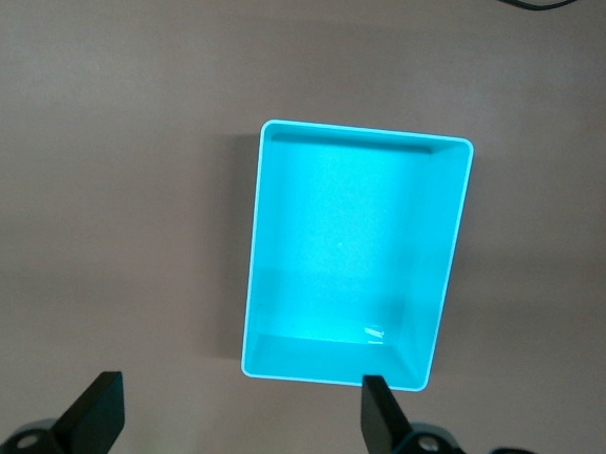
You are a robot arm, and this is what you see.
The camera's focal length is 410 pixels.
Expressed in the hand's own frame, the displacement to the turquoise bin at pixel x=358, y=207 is 13 cm to the right, 5 cm up and 39 cm forward.
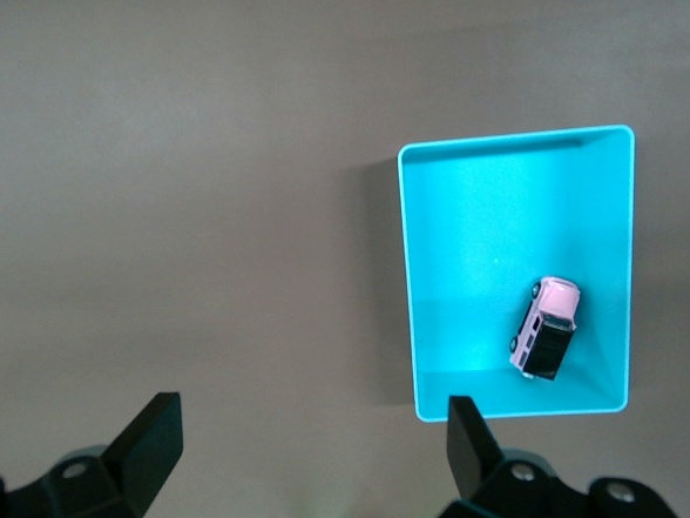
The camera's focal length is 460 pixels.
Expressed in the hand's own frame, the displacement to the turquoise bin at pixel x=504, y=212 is 20 cm to the right, 5 cm up and 39 cm forward.
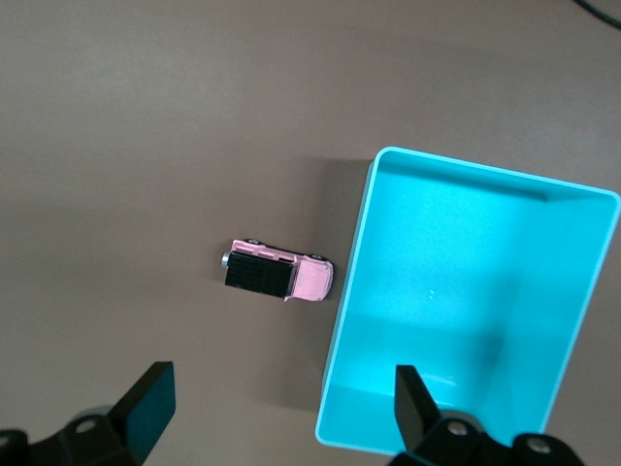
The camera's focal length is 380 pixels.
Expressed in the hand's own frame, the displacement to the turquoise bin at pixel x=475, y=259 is 19 cm to the right, 0 cm up and 25 cm forward.
